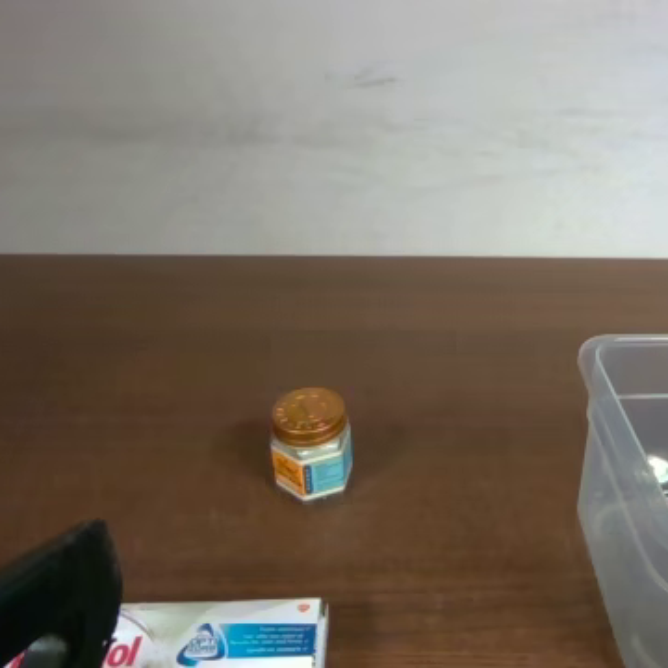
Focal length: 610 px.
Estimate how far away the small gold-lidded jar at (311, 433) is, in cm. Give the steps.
Actual span ≈ 6.1 cm
Edge pixels: (311, 388), (311, 500)
Span in pixels = 500 - 388 = 112 px
Distance from the camera = focal length · actual span / span in pixels = 610 · 6.1 / 112 = 33.2 cm
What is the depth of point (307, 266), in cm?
61.7
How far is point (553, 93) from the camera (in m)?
0.562
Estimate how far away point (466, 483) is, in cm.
35.1
